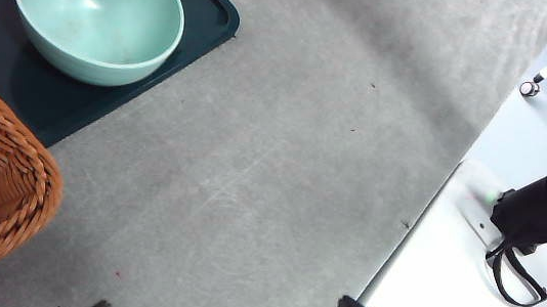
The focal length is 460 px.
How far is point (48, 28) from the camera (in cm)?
36.7
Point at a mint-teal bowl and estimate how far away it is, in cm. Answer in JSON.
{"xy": [107, 26], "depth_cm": 39.4}
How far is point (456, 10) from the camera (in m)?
0.64
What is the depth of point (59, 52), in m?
0.31
